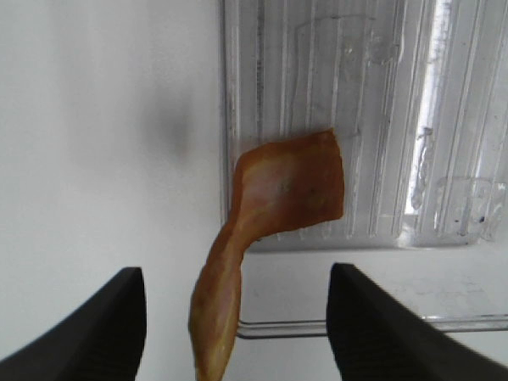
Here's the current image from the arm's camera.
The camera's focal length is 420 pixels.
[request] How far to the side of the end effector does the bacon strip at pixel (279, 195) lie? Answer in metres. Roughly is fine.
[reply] 0.02m to the right
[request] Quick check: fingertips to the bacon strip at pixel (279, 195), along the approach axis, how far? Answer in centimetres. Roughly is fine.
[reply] around 7cm
